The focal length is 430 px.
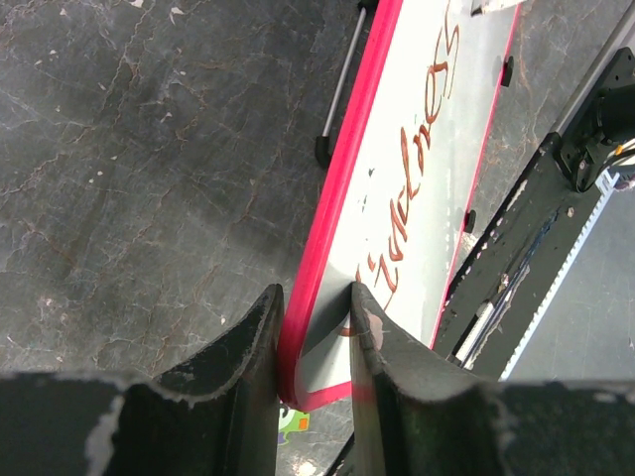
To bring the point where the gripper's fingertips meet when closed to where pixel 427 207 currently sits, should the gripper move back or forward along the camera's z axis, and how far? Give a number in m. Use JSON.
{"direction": "forward", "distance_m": 0.080}

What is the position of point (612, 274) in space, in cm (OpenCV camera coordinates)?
(38.3, 4.7, 54.9)

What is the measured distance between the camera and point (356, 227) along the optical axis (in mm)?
132

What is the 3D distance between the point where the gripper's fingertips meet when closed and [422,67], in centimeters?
9.4

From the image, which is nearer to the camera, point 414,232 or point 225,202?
point 414,232

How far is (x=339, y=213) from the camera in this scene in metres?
0.118

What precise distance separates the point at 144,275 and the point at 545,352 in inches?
17.45

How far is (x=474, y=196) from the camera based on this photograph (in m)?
0.431

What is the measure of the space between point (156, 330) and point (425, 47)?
0.247 metres

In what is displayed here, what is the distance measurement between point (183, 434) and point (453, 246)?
1.164ft

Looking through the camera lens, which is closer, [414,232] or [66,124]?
[414,232]

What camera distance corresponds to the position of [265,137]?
1.080 feet

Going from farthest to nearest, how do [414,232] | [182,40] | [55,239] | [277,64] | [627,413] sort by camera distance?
[277,64], [182,40], [55,239], [414,232], [627,413]

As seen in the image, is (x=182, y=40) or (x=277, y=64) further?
(x=277, y=64)

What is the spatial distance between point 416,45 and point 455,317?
33.1 centimetres

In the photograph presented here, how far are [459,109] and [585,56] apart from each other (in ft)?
1.237

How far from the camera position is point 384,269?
174 millimetres

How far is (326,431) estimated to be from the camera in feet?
1.192

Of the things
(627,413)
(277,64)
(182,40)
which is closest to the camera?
(627,413)

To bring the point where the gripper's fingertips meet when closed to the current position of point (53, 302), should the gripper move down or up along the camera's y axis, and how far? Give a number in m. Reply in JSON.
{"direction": "down", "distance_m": 0.022}

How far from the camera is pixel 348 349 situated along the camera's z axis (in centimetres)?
15.0

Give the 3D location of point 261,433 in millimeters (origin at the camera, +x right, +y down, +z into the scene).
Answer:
(-11, 39, 85)

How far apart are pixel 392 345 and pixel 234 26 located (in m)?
0.297

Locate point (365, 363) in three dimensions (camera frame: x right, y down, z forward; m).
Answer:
(0.010, 0.026, 0.090)

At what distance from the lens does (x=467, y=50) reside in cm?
23.5

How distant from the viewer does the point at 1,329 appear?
257 mm

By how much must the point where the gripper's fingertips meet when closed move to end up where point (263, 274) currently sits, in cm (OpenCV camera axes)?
(-4.1, 0.9, 18.4)
